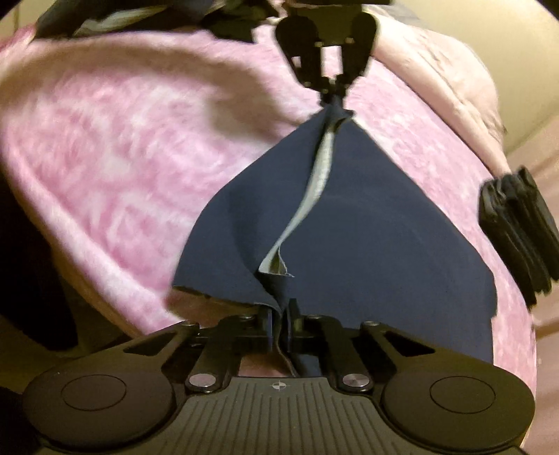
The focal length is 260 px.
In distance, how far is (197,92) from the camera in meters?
0.236

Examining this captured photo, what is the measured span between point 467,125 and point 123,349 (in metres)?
1.111

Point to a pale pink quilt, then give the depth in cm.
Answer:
(436, 70), 72.7 cm

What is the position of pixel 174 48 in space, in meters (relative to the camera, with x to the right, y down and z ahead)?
(-0.149, -0.266, 0.263)

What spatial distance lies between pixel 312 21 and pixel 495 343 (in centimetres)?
52.8

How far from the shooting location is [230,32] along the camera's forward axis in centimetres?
33.6

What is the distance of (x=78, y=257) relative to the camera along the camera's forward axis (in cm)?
12.1

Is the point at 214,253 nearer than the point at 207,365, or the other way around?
the point at 207,365

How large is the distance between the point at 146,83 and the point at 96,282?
0.216 m

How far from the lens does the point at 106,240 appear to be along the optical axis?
5.41 inches

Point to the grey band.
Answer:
(321, 164)

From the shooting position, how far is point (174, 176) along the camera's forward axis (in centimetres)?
18.0

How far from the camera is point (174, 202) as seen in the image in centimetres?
17.1

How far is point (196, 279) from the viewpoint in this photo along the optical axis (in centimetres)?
13.7

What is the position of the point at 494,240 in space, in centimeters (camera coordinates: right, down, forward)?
(50.6, -0.3, 46.6)

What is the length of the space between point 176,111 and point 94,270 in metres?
0.164

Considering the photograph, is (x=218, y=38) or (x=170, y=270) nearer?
(x=170, y=270)

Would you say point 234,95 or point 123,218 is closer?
point 123,218

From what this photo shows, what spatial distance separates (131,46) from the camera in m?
0.234
